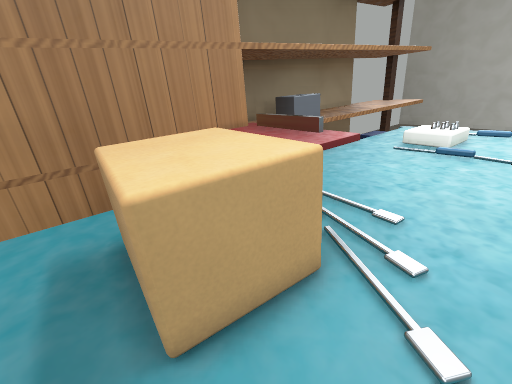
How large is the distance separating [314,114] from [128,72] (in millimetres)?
1332

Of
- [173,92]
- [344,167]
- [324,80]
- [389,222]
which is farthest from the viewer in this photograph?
[324,80]

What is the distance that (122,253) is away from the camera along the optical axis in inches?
17.29

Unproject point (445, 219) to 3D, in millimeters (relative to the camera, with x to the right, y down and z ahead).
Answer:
(341, 49, 456)

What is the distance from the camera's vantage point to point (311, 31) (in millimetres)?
2265

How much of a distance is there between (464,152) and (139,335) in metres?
0.940

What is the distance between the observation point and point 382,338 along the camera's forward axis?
259mm

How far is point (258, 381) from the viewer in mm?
230

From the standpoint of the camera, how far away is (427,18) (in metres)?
5.371

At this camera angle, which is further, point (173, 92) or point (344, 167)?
point (173, 92)

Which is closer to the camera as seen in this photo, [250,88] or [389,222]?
[389,222]

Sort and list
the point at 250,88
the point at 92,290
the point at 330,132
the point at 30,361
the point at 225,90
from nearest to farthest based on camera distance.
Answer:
1. the point at 30,361
2. the point at 92,290
3. the point at 330,132
4. the point at 225,90
5. the point at 250,88

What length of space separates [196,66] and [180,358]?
1351 millimetres

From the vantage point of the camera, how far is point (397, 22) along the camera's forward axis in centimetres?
264.6

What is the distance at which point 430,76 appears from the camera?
221.02 inches

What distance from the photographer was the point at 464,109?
528.8cm

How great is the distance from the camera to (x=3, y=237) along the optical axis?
1.056m

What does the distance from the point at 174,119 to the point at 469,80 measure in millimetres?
6317

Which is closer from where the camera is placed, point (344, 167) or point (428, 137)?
point (344, 167)

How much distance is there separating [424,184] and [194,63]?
46.64 inches

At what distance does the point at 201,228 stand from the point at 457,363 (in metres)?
0.255

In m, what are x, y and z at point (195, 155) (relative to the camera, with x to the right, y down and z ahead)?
(-0.069, -0.042, 0.291)

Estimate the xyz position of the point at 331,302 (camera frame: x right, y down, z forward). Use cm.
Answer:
(9.1, 13.3, 30.6)
